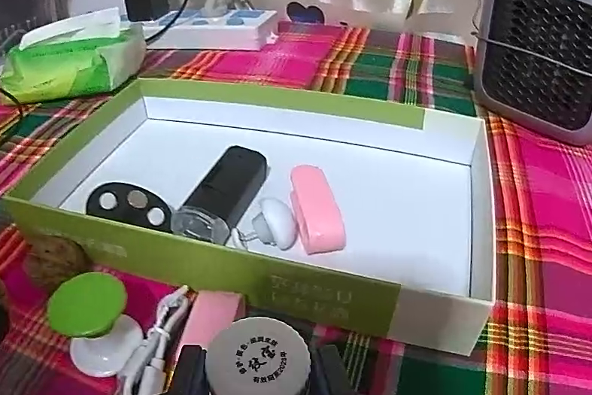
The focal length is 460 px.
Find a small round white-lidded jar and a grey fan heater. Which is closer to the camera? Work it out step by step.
Small round white-lidded jar: pixel (258, 365), depth ≈ 11.2 cm
Grey fan heater: pixel (555, 25), depth ≈ 25.4 cm
Comparison: 11.2 < 25.4
Closer: small round white-lidded jar
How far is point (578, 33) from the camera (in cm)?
24.4
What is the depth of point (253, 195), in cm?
25.4
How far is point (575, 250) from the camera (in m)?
0.216
